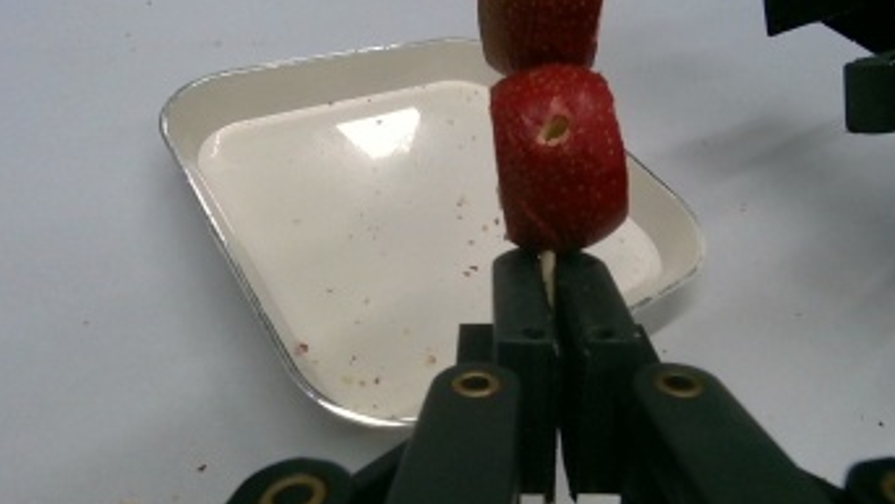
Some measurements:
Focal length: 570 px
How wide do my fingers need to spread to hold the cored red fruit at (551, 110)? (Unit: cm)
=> roughly 2.1 cm
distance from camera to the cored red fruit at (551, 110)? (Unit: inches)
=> roughly 3.5 in
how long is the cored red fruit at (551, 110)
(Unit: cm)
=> roughly 3.0 cm
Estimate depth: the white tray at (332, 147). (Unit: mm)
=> roughly 211 mm
